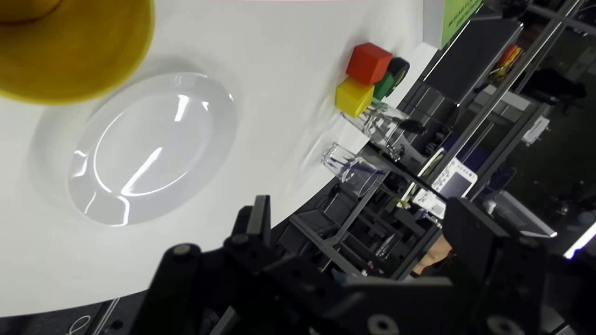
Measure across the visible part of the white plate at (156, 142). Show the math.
Real size ~ 18.9 cm
Edges: (84, 214), (216, 83)
Size in the image = sqrt((216 - 84)**2 + (214 - 83)**2) = 186 px
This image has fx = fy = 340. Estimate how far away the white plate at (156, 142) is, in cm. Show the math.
Distance = focal length * real size / size in the image = 340 * 18.9 / 186 = 34.5 cm
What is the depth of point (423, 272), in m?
2.69
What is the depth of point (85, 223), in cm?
35.2
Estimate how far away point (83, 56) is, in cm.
18.7
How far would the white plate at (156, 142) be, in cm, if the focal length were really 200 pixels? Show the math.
Distance = focal length * real size / size in the image = 200 * 18.9 / 186 = 20.3 cm
